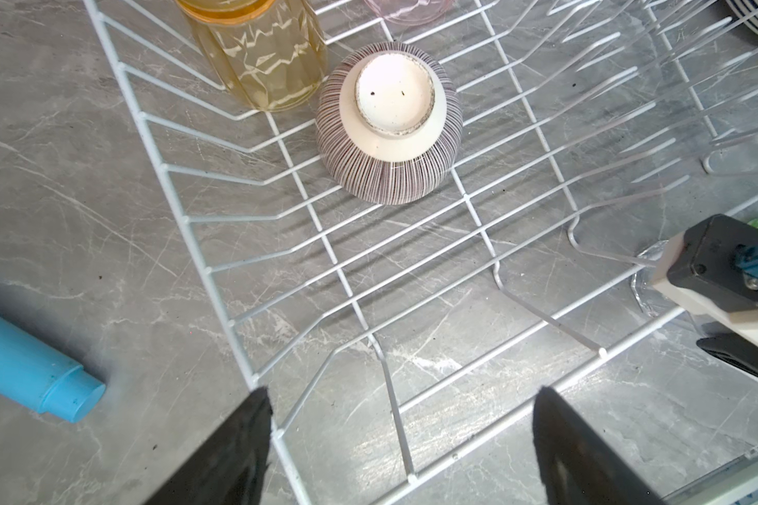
In a top-to-bottom list of what's in the photo, would the yellow tumbler at (242, 10) be placed after the light-blue cylinder at (1, 343)?
=> No.
Pulling a string tight with the yellow tumbler at (242, 10) as the anchor and the light-blue cylinder at (1, 343) as the far end, which way does it stretch in the image, right or left?
=> Left.
To guard the light-blue cylinder at (1, 343) against a sideways collision with the yellow tumbler at (242, 10), on which side of the light-blue cylinder at (1, 343) should a bumper go, right or left?
=> Right.
